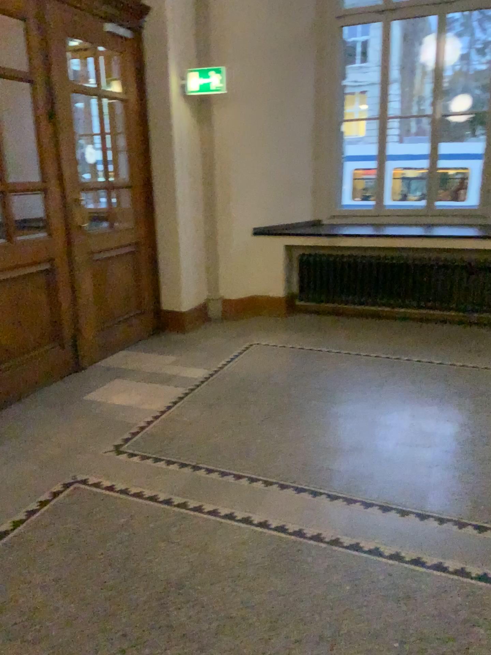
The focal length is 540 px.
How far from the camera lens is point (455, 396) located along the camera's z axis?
364 centimetres

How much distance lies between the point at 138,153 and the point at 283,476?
10.7ft

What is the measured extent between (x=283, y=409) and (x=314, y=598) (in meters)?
1.61

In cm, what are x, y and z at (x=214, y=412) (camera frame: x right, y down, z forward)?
(-19, 59, 347)

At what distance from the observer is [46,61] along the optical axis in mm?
3680

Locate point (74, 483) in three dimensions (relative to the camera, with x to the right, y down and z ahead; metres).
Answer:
(-0.84, 0.80, 2.66)

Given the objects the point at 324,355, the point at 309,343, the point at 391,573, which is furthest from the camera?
the point at 309,343

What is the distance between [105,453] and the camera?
2.97 m

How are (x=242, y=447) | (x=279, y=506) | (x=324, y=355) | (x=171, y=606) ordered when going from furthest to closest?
(x=324, y=355) → (x=242, y=447) → (x=279, y=506) → (x=171, y=606)

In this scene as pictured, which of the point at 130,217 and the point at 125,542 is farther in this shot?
the point at 130,217

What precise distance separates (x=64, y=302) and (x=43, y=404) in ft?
2.74

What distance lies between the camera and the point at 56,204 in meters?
3.91

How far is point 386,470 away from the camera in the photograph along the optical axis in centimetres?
274

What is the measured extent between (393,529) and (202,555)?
2.67ft

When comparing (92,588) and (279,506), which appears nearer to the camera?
(92,588)

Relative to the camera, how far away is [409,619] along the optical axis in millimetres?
1836

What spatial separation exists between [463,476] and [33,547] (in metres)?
2.02

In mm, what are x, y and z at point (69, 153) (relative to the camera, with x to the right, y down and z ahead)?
(-1286, -1223, 3967)

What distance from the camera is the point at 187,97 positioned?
496 centimetres

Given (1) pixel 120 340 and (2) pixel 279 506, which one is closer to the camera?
(2) pixel 279 506

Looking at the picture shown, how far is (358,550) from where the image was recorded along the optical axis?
2174 mm

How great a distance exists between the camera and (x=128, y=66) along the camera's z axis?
452cm

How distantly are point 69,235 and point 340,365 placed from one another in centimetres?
230
